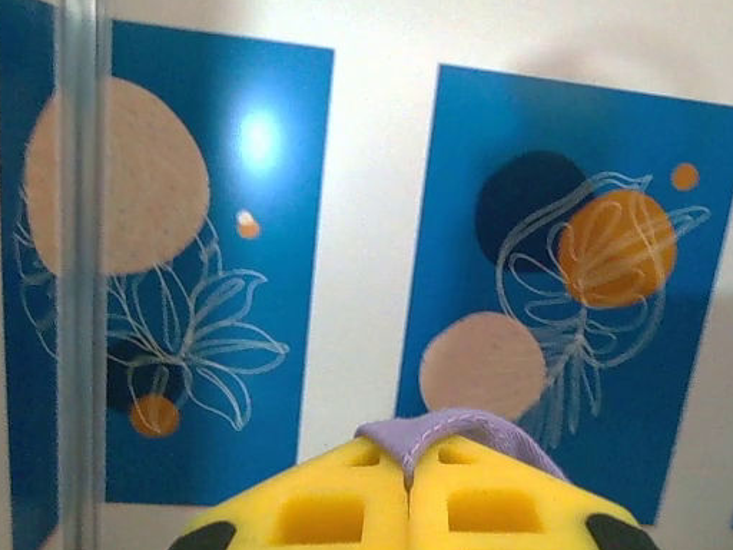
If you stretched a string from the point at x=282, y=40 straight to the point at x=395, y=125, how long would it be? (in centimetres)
16.0
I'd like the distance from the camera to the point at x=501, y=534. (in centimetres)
6.2
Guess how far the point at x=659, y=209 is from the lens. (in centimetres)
70.1
